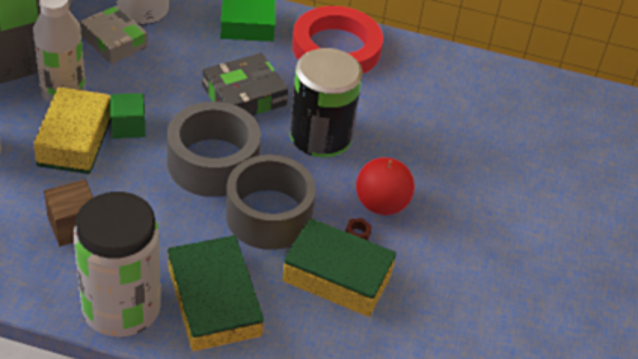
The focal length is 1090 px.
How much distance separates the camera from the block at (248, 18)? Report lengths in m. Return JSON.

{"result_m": 1.37}

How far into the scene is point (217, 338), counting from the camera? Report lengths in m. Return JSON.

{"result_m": 1.06}

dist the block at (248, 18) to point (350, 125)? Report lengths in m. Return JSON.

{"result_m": 0.23}

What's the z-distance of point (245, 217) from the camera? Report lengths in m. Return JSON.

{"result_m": 1.13}

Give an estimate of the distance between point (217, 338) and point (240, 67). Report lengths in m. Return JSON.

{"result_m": 0.38}

